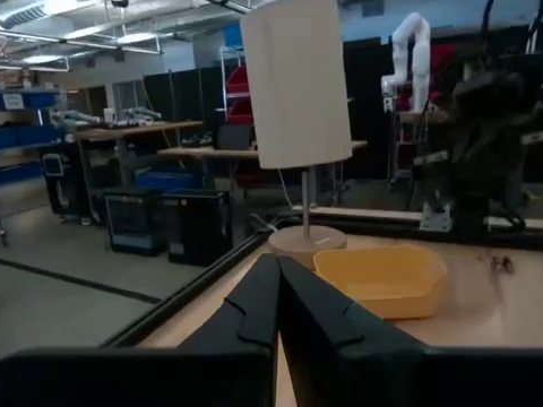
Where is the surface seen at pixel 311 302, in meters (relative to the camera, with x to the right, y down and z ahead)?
(0.008, 0.020, 0.075)

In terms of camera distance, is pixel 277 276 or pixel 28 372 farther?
pixel 277 276

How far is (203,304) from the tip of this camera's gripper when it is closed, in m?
0.433

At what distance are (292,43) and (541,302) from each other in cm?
47.0

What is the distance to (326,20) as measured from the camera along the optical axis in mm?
513

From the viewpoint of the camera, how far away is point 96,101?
471.7cm

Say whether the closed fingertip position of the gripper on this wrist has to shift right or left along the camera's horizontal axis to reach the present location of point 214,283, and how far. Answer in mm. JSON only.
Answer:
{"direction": "left", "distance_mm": 93}

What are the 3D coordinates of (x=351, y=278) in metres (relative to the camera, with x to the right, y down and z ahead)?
(0.116, 0.110, 0.547)

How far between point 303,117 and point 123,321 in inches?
70.97

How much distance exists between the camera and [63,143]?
3.634m

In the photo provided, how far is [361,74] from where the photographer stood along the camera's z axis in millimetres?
3595

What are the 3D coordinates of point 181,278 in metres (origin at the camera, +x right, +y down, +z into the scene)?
(-0.609, 0.508, 2.430)

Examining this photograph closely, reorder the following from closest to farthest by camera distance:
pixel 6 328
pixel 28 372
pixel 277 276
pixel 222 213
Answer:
1. pixel 28 372
2. pixel 277 276
3. pixel 6 328
4. pixel 222 213

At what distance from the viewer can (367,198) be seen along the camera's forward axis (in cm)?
358.7

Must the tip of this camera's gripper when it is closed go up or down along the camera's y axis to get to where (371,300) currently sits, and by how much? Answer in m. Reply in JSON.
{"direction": "down", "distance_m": 0.096}

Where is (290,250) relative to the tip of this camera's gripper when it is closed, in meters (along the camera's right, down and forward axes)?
(0.029, 0.058, 0.503)

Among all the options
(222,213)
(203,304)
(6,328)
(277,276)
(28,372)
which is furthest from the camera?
(222,213)

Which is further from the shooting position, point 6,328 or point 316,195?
point 316,195

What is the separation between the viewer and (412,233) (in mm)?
718

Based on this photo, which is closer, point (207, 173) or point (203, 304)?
point (203, 304)

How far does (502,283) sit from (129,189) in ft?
9.388

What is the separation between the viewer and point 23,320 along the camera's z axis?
1.966 meters

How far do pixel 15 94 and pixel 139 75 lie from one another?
1609 millimetres

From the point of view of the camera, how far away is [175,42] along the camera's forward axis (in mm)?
4844

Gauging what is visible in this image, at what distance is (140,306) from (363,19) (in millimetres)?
4004

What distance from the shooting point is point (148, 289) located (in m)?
2.281

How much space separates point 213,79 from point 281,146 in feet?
12.870
